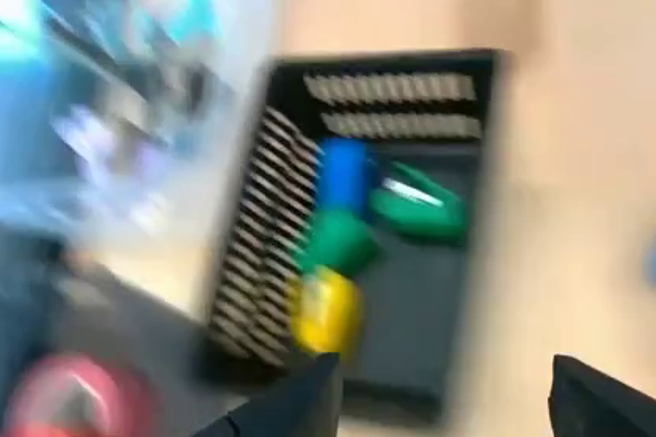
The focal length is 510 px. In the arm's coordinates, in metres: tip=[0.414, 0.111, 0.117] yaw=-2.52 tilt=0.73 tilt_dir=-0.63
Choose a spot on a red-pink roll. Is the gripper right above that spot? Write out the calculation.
Red-pink roll: pixel (61, 411)
Going straight down, the gripper lands at: (497, 421)
Gap right in the picture ~ -0.210 m
Gap up in the picture ~ 0.006 m
Picture right, in the arm's axes = (cos(yaw), sin(yaw)) = (cos(-2.52), sin(-2.52)) = (-0.813, -0.582)
Picture up, in the arm's axes = (-sin(yaw), cos(yaw)) = (0.582, -0.813)
Move = gap right * picture right + gap up * picture up = -0.210 * (-0.813, -0.582) + 0.006 * (0.582, -0.813) = (0.174, 0.117) m
Goal = tip + move = (0.414, 0.111) + (0.174, 0.117) = (0.588, 0.228) m
Length of the move = sqrt(0.174**2 + 0.117**2) = 0.210 m
Lined up (within 0.02 m)? 0.210 >= 0.02, so no
